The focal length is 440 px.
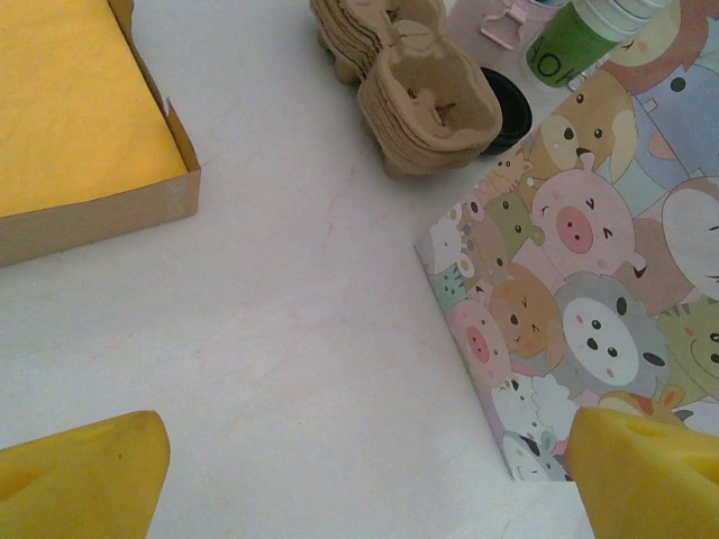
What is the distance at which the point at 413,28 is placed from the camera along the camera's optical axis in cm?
37.0

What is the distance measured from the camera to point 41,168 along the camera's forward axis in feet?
0.907

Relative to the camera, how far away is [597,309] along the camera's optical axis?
9.43 inches

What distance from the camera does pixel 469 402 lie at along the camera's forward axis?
0.355m

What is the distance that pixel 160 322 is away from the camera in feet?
0.951

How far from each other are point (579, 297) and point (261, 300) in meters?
0.209

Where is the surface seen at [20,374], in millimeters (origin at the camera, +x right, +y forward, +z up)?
(-195, 251, -61)

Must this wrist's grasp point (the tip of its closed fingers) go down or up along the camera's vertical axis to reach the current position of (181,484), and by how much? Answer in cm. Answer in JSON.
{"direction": "down", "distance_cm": 9.4}

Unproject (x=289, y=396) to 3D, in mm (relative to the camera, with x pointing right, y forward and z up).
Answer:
(-49, 304, -88)

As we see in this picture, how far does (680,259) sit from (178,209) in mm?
293

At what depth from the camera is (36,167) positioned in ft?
0.904

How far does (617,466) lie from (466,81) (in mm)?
368

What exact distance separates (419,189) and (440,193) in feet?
0.077

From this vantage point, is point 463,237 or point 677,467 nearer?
point 677,467

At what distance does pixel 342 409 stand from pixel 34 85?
305 millimetres

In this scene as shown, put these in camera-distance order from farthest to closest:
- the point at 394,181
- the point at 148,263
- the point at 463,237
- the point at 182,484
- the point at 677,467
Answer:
the point at 394,181, the point at 463,237, the point at 148,263, the point at 182,484, the point at 677,467

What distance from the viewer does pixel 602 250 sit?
22.9 centimetres

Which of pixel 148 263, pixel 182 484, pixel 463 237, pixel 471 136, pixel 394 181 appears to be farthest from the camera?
pixel 394 181

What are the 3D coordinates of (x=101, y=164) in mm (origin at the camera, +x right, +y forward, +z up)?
(-172, 291, 69)

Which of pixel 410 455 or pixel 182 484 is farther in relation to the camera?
pixel 410 455

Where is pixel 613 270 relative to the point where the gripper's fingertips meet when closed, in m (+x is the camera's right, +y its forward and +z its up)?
(0.129, 0.133, 0.034)

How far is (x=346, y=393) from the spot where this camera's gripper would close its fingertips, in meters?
0.233

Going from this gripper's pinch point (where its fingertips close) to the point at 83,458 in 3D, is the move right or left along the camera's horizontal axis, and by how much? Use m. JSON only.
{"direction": "left", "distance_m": 0.046}

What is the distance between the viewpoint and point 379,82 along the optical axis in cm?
34.3

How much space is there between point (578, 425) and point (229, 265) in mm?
272

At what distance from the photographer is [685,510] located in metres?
0.062
